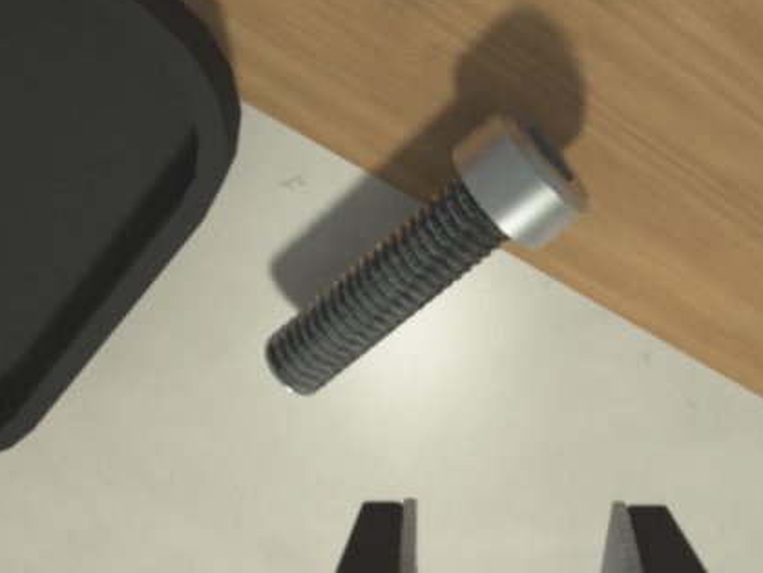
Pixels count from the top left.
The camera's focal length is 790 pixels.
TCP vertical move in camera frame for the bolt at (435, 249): up
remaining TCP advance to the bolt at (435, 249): 5.3 cm
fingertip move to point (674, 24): 3.3 cm to the right; 4.9 cm up; 7.2 cm forward
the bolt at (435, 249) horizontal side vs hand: left
